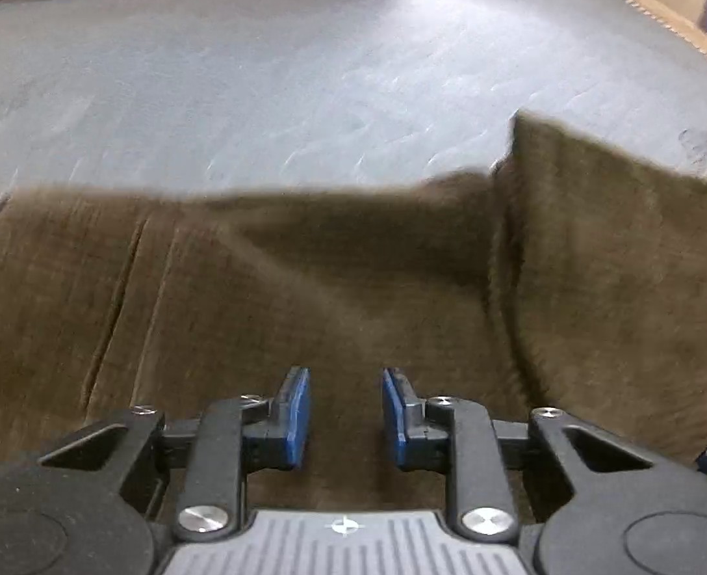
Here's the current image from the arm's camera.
Tell me the distance between the camera and the point at (233,87). In cm, please.
40.2
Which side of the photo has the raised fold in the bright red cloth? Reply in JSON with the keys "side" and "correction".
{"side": "right", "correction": "The cloth is brown, not bright red."}
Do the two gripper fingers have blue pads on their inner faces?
Yes, both fingers have blue inner faces.
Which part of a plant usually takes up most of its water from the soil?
The roots
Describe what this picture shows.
A dark two-fingered gripper is held open in front of a creased brown cloth lying on a shiny grey surface.
